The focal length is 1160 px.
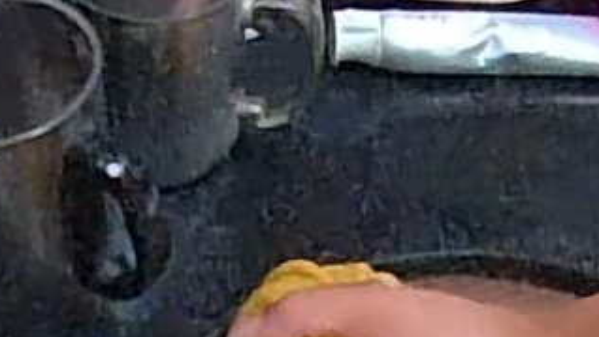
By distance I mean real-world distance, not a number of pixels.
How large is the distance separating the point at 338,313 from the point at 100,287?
0.320ft

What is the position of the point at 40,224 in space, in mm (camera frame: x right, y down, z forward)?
(-99, 21, 452)

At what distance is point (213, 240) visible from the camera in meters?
0.513

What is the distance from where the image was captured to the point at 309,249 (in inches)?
20.80

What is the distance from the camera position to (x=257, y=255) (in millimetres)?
519

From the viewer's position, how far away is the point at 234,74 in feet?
1.702

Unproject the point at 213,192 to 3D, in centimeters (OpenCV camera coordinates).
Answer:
(-3.8, 1.1, 51.9)

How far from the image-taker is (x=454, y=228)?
0.546 meters

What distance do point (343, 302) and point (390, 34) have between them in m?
0.200

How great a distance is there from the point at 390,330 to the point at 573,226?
0.578 ft

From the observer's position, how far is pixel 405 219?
54.2cm

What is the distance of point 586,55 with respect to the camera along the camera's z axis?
59.8cm

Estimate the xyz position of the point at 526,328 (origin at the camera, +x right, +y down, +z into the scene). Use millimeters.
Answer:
(80, 56, 407)

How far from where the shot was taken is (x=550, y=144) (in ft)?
1.907

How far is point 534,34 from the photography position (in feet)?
1.951
